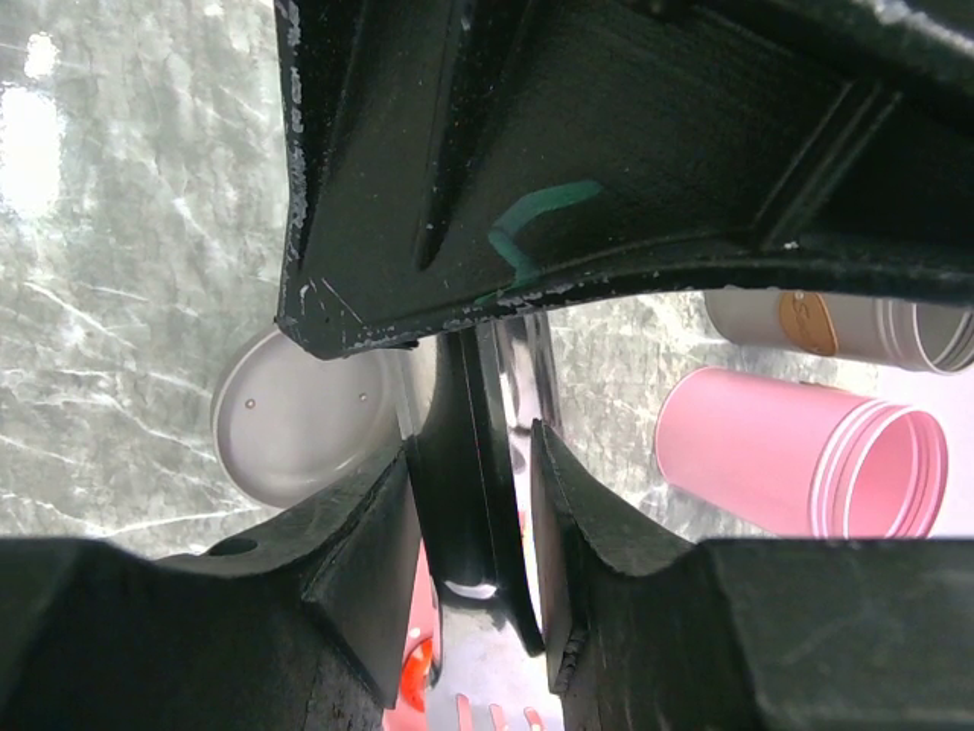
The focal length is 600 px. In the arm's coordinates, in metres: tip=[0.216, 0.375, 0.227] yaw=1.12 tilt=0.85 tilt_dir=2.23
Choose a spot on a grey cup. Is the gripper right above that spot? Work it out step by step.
Grey cup: pixel (898, 334)
Spot straight below the gripper: (476, 436)
Offset right in the image ≈ 0.300 m
Offset up in the image ≈ 0.007 m
Image right, in the arm's axes = (cos(yaw), sin(yaw)) = (cos(1.12), sin(1.12)) = (0.436, 0.900)
Image up, in the arm's axes = (-sin(yaw), cos(yaw)) = (-0.900, 0.436)
Move = offset right × image right + offset up × image up = 0.300 × (0.436, 0.900) + 0.007 × (-0.900, 0.436) = (0.124, 0.273) m
Target = tip + move = (0.216, 0.375) + (0.124, 0.273) = (0.340, 0.648) m
Distance to move = √(0.124² + 0.273²) = 0.300 m
Lined up (within 0.02 m)? 0.300 ≥ 0.02, so no
